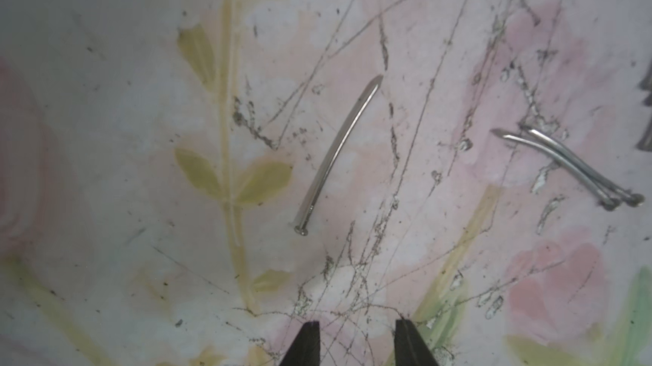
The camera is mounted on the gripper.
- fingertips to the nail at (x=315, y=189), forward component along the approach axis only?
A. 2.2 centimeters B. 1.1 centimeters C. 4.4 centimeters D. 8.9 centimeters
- C
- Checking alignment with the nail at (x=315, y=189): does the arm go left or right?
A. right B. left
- B
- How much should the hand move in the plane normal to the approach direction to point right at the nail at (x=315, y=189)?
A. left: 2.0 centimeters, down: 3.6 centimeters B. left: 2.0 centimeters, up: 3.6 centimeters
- B
